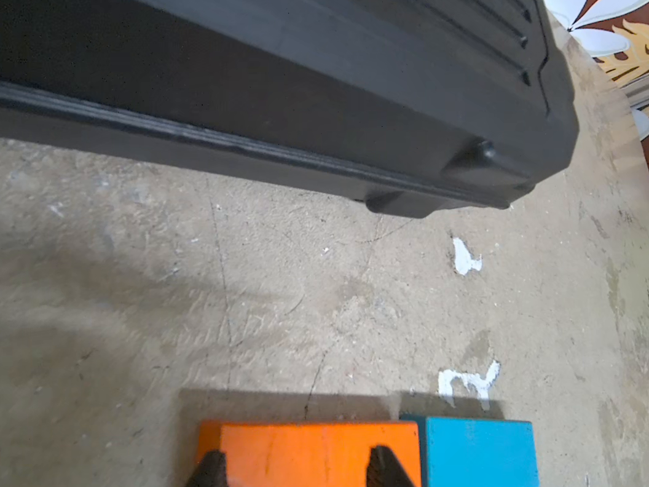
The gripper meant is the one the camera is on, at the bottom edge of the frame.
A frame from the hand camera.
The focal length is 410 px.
Which side of the fingers is the orange block @ [292, 465] on, and how far over in centimeters?
=> Left: 0.4 cm.
I'd like the distance from the camera to the blue block @ [477, 455].
a: 18.5 cm
b: 10.7 cm
=> a
Whether the blue block @ [477, 455] is to the gripper's right.
a: Yes
b: No
=> a
Robot self-check: advance 5 cm in gripper direction; still short of the orange block @ [292, 465]?
a: Yes
b: No
=> b
